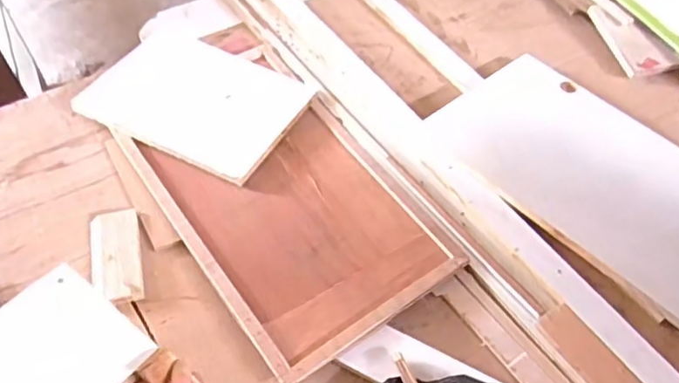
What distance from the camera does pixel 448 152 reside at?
1017 millimetres

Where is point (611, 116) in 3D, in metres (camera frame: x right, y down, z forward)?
(0.496, -0.137, 1.051)

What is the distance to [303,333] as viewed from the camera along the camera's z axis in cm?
81.0

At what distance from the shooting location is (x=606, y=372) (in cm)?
76.8

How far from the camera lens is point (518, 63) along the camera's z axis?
1111 millimetres

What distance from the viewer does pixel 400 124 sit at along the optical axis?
104.9 centimetres

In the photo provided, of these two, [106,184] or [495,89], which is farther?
[495,89]

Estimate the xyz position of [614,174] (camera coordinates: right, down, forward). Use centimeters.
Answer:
(50.7, -3.1, 105.5)

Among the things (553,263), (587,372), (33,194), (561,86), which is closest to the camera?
(587,372)

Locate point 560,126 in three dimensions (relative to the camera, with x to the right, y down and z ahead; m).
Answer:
(0.414, -0.122, 1.090)

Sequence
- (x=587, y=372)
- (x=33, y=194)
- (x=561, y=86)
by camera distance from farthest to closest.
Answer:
(x=561, y=86) → (x=33, y=194) → (x=587, y=372)

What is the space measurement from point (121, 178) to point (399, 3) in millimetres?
658

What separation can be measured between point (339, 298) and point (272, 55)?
53.2 centimetres

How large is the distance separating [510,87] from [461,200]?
29.6cm

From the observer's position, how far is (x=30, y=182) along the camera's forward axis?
3.291 ft

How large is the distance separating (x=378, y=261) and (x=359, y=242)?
0.05m

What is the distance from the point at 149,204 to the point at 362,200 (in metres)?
0.33

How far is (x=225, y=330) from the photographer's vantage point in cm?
84.9

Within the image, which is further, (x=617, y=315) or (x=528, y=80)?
(x=528, y=80)

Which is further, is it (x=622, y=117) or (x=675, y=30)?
(x=675, y=30)

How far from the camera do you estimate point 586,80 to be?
1.19m

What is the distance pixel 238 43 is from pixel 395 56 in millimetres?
306

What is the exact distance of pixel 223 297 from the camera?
0.85 m
